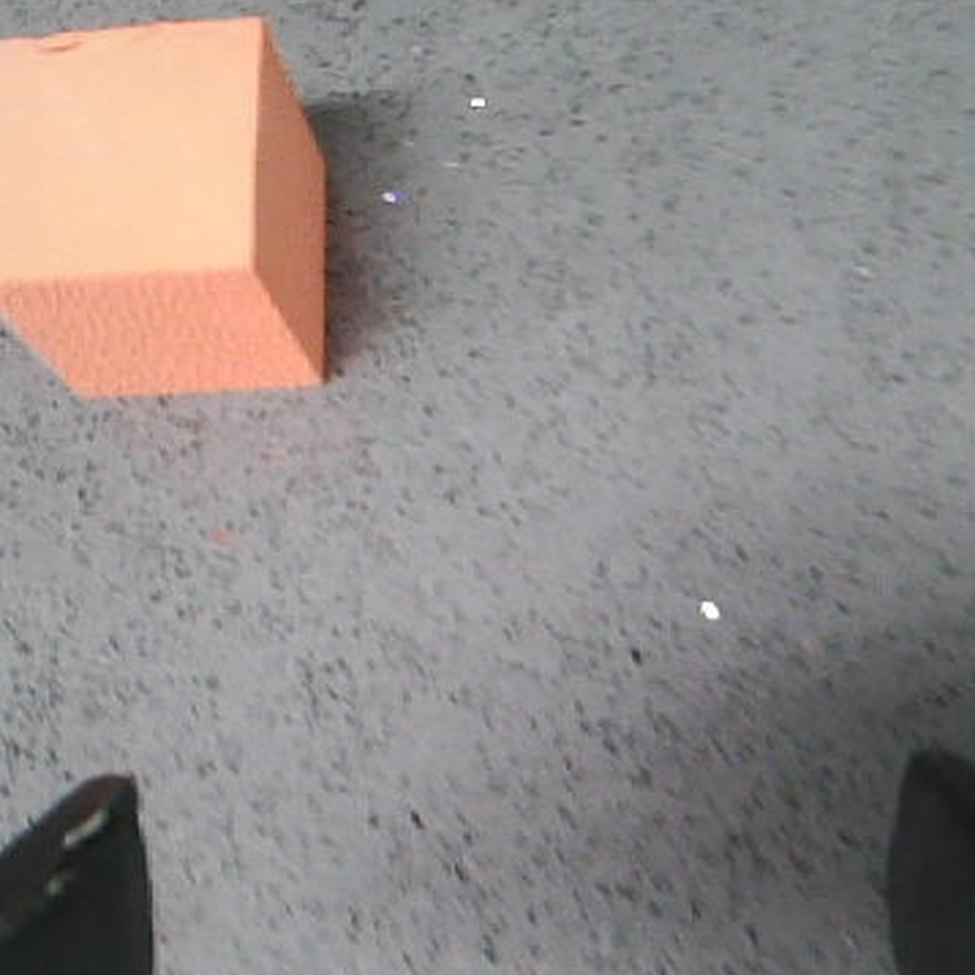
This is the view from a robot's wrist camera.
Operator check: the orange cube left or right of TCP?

left

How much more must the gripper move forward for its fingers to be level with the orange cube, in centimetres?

about 18.9cm

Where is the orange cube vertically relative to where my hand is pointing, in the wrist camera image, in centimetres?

up by 3.8cm

